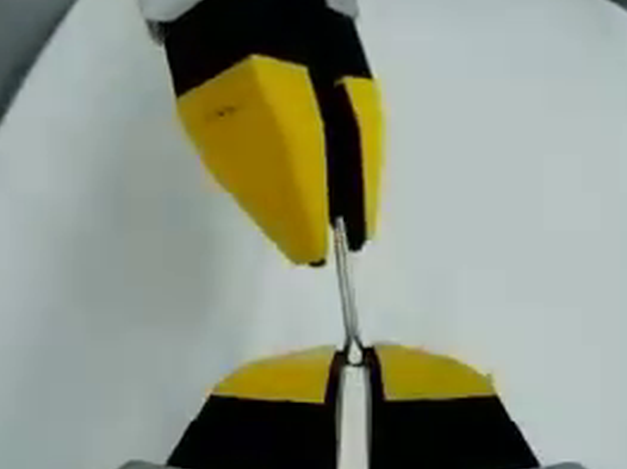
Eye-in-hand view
Along the optical axis, the surface at column 156, row 408 is offset behind the surface at column 311, row 160 by 3.8in.
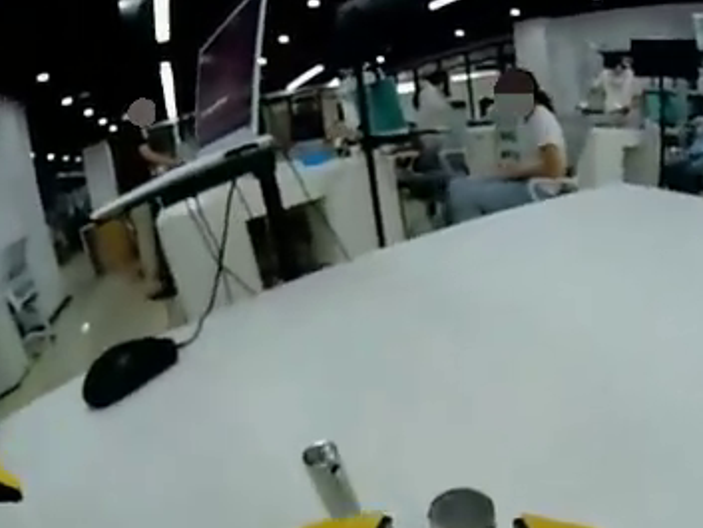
Along the optical axis, the surface at column 602, row 84 is offset behind the desk at column 676, row 309 by 140.0in.
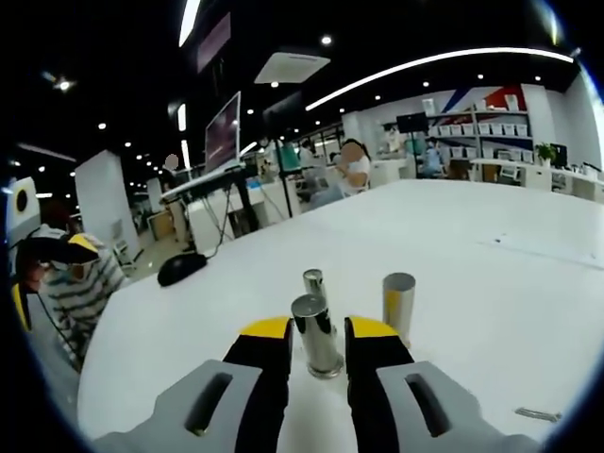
Along the optical axis, the surface at column 226, row 228 is offset behind the surface at column 411, row 226 by 59.2in.
